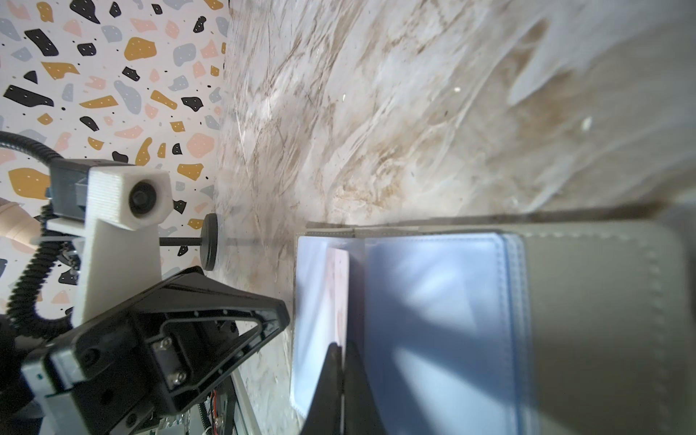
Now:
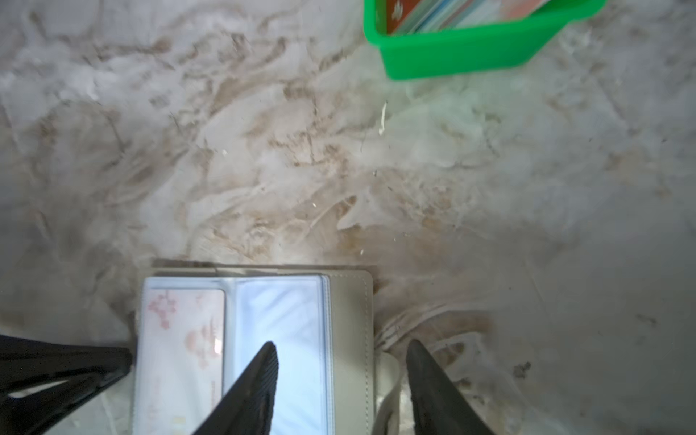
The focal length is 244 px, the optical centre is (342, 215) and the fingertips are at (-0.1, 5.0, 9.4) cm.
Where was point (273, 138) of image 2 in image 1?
[387, 41]
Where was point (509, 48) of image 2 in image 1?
out of view
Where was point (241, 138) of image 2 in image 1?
[356, 70]
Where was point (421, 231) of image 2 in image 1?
out of view
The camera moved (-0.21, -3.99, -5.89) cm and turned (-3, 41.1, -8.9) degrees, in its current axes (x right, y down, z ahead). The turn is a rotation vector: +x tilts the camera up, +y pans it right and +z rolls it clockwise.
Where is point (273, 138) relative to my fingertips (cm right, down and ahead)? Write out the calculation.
Match in image 1: (387, 41)
Lens distortion: small
With the camera's turn undone = (387, 41) rotated by (3, -41.1, 8.9) degrees = (231, -2)
Parallax in y = -2 - 138 = -140 px
Pixels from centre = -2 - 215 = -217 px
Depth = (focal length × move down - pixels from centre × move ahead) / parallax = (244 × (-3.99) - (-217) × (-5.89)) / (-140) = (-973.56 - 1278.13) / (-140) = -2251.69 / (-140) = 16.1 cm
Right of the camera ≈ -4.6 cm
Down from the camera ≈ -4.7 cm
From the fingertips = (right, down, depth) - fingertips = (-4.6, -4.7, 16.1) - (-0.1, 5.0, 9.4) = (-4.5, -9.7, 6.7) cm
Between the fingers? no
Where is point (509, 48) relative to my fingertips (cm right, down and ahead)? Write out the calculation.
Match in image 1: out of view, so can't triangulate
Depth ≈ 11.8 cm
Right of the camera ≈ 8.1 cm
Down from the camera ≈ -7.6 cm
From the fingertips = (right, down, depth) - fingertips = (8.1, -7.6, 11.8) - (-0.1, 5.0, 9.4) = (8.2, -12.6, 2.4) cm
Between the fingers? no
